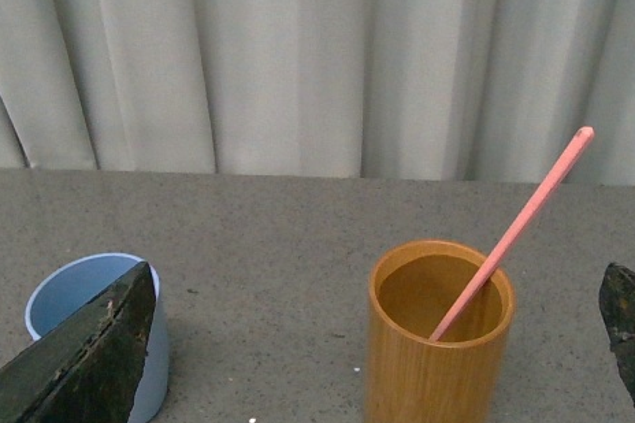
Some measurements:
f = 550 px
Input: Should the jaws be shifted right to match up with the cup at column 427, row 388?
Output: Yes
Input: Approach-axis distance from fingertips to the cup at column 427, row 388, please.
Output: About 118 mm along the axis.
